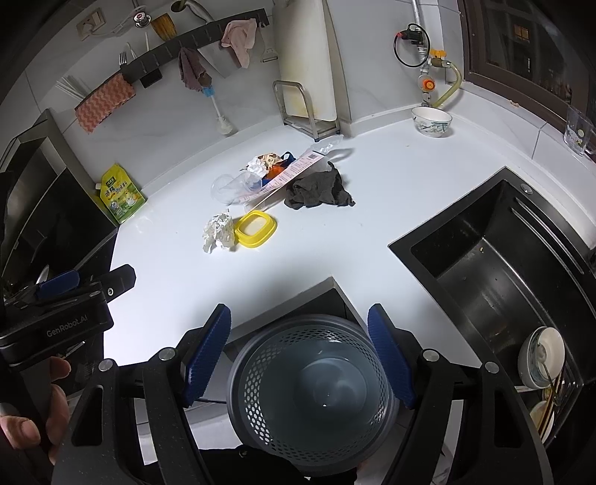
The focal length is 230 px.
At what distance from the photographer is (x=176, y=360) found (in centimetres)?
7.0

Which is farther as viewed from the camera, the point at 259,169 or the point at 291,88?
the point at 291,88

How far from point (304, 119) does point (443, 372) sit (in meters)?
0.727

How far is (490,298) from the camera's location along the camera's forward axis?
0.407 meters

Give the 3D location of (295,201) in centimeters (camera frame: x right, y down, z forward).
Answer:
(-0.7, -9.5, 40.6)

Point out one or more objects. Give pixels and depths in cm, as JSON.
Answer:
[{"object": "black sink", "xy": [484, 269], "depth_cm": 44.8}]

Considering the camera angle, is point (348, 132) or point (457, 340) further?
point (348, 132)

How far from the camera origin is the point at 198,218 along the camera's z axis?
0.478 metres

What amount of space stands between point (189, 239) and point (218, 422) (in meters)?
0.969

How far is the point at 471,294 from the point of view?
429 mm

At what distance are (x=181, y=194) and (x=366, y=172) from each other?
49.2cm

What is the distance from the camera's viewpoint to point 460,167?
1.295 ft

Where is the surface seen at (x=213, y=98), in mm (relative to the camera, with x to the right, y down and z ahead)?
(-258, -466, 537)

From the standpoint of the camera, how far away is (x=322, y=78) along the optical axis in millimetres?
396

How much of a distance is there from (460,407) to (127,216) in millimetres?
927

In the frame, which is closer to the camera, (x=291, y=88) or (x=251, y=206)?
(x=251, y=206)

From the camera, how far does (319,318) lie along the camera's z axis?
1.143 ft

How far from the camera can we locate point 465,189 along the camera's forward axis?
0.356 m
